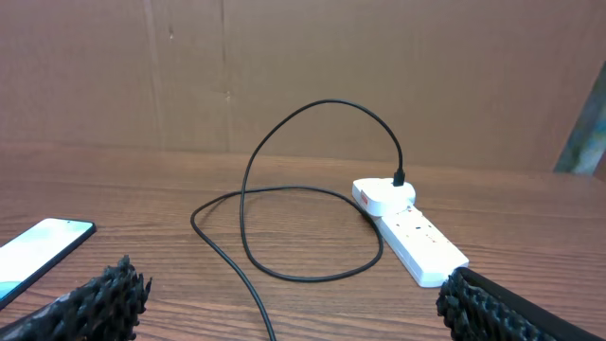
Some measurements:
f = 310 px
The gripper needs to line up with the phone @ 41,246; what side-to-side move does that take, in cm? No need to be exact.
30 cm to the left
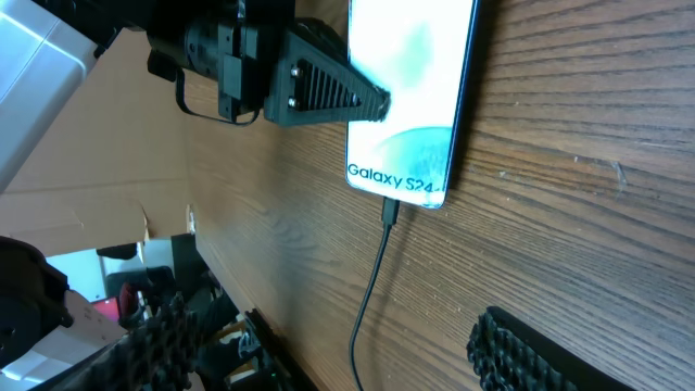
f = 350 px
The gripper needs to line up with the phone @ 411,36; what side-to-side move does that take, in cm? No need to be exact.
4 cm to the right
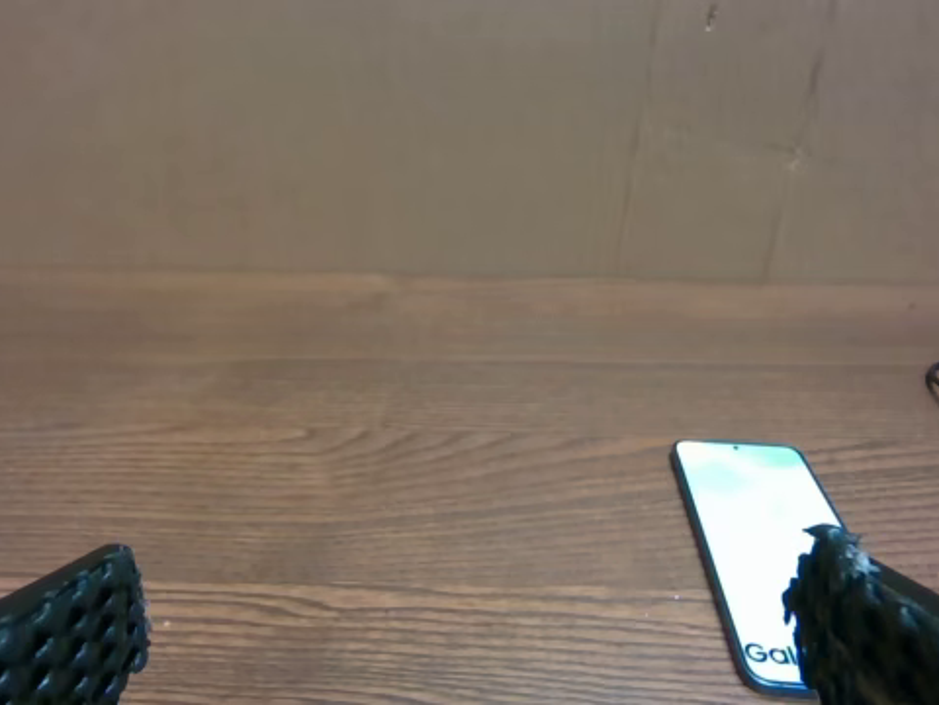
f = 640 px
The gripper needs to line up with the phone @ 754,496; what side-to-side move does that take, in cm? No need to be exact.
17 cm to the right
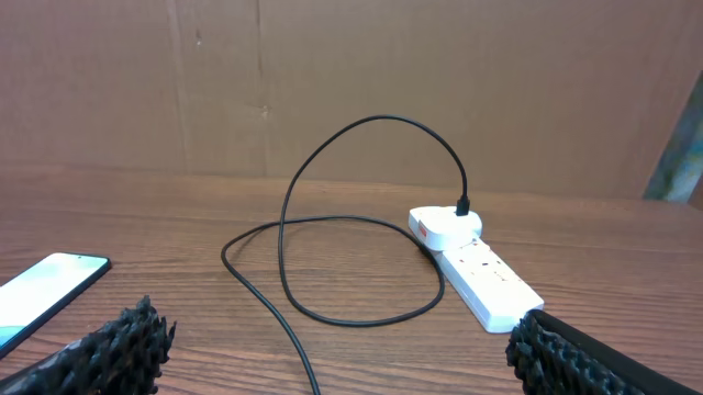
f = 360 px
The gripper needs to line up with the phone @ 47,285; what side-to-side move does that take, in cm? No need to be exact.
30 cm to the left
